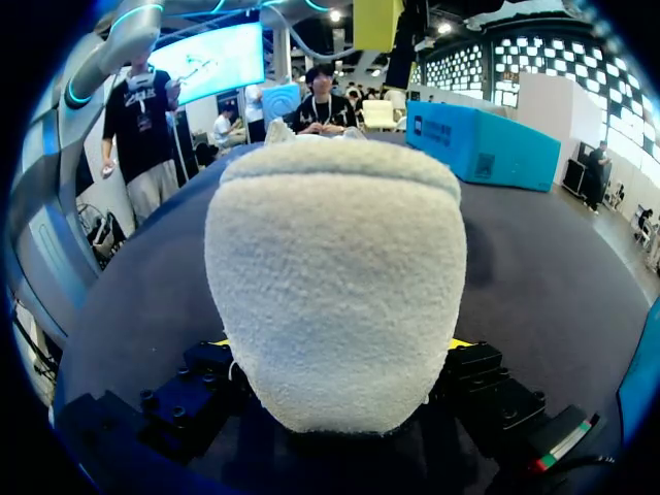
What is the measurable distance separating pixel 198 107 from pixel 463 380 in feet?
14.32

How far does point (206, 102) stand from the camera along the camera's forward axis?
2633 millimetres

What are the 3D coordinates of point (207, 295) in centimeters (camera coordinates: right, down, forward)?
(-12.0, 3.7, 16.1)

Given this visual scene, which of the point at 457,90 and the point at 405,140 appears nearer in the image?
the point at 405,140

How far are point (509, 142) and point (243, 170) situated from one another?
1.474ft

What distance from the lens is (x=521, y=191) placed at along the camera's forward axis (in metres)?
0.33

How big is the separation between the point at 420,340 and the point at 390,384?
1.6 centimetres

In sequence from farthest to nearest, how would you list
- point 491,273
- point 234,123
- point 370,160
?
point 234,123 → point 491,273 → point 370,160

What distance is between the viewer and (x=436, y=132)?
40.3 centimetres

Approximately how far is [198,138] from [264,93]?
4.517 ft

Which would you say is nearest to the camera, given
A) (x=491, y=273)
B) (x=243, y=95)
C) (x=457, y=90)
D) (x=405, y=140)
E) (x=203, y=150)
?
(x=491, y=273)

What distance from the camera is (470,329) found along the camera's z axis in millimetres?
129

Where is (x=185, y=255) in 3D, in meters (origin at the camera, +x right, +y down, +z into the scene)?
(-0.189, 0.002, 0.207)

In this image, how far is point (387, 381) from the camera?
5.2 cm

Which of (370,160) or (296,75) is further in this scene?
(296,75)

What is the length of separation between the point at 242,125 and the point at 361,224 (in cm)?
453.0

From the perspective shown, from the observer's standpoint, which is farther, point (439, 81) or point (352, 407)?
point (439, 81)

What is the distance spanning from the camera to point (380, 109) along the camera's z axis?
2.48 m

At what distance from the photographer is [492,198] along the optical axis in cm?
29.4

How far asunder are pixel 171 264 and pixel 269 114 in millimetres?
3169

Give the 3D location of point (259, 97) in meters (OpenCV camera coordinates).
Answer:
(-1.252, -2.288, 2.396)

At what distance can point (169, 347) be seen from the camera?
0.386ft

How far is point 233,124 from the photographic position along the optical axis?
127.02 inches
